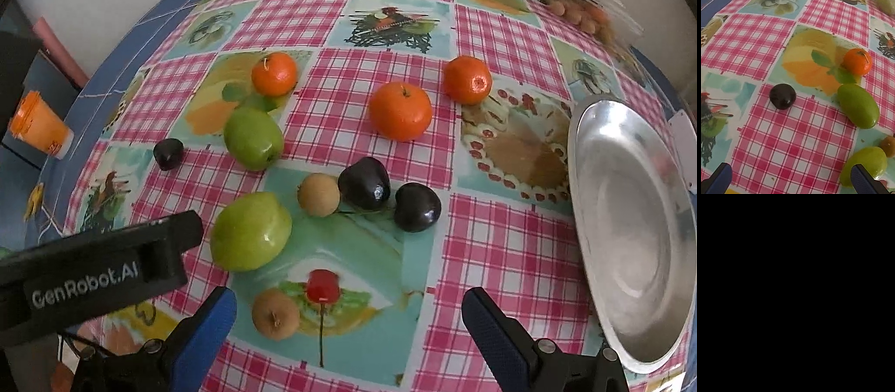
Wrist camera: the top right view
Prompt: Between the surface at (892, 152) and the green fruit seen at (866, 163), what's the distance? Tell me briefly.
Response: Roughly 0.045 m in a straight line.

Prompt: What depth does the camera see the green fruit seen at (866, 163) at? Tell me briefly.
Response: About 0.109 m from the camera.

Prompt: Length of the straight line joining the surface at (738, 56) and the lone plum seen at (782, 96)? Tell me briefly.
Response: Roughly 0.097 m.

